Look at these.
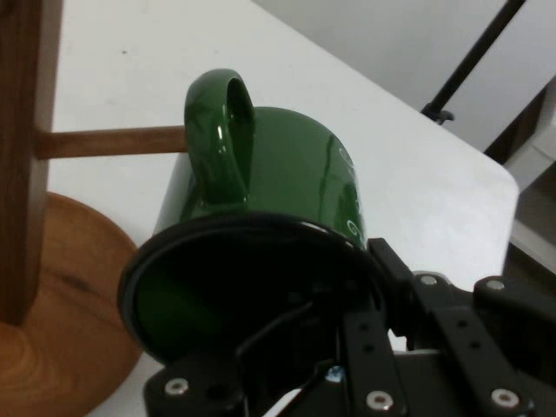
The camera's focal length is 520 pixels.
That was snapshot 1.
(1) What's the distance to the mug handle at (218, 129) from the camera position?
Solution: 14.0 cm
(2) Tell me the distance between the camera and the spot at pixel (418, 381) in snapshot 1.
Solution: 11.0 cm
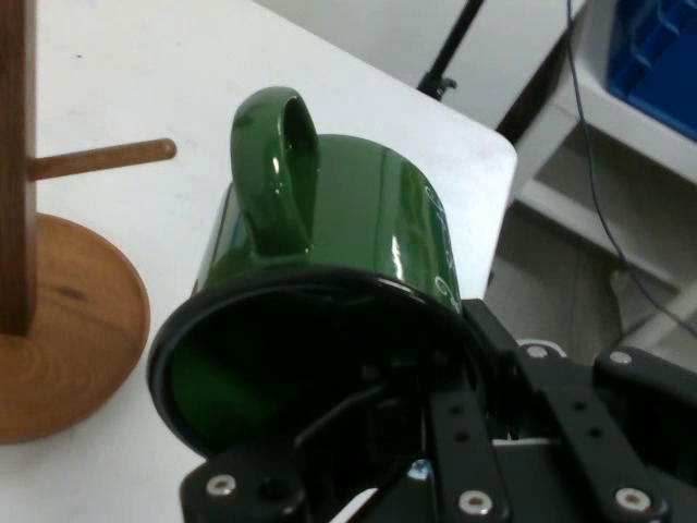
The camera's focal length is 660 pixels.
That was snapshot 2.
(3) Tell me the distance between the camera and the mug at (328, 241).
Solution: 15.1 cm
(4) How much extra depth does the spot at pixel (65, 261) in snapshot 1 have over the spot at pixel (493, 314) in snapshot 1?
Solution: 15.5 cm
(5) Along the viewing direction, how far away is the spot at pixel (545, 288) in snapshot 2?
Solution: 147.7 cm
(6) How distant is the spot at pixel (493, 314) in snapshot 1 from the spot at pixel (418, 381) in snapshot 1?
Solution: 4.8 cm
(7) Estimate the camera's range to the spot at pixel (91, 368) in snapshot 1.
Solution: 27.1 cm
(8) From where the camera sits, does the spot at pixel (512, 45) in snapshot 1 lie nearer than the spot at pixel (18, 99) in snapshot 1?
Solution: No
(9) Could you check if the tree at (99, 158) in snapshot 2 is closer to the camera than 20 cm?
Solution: No
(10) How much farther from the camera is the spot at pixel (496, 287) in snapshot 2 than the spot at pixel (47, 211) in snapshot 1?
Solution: 110.8 cm
